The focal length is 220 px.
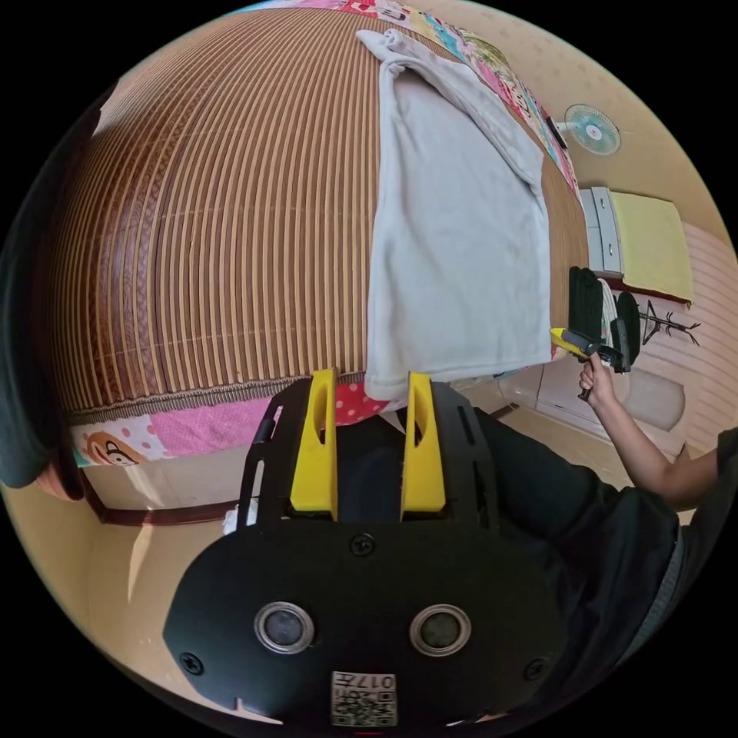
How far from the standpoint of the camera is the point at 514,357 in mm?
427

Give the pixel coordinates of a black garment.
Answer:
(23,346)

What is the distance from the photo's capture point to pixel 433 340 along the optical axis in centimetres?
31.0

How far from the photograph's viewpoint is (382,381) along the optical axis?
27.2 centimetres

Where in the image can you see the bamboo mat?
(215,215)

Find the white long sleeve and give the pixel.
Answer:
(453, 231)

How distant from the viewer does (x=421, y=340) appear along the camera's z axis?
300 mm

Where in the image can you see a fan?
(592, 129)

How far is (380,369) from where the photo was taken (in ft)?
0.888

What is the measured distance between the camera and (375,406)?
29.8cm

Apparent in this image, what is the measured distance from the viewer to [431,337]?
0.307m
